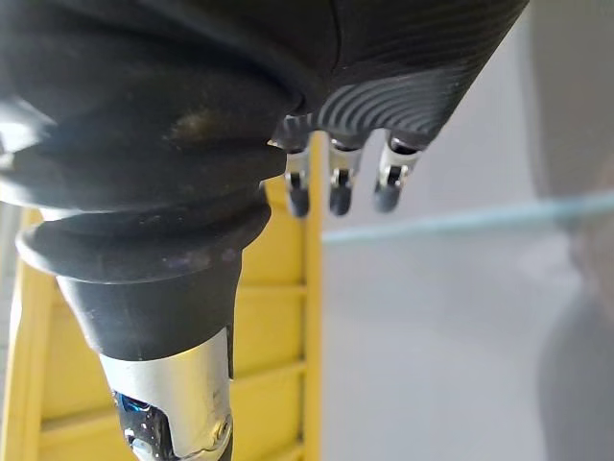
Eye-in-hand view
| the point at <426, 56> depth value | 3 inches. |
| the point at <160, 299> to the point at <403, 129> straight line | 4 inches. |
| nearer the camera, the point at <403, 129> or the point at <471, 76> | The point at <471, 76>. |
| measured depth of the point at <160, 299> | 3 inches. |
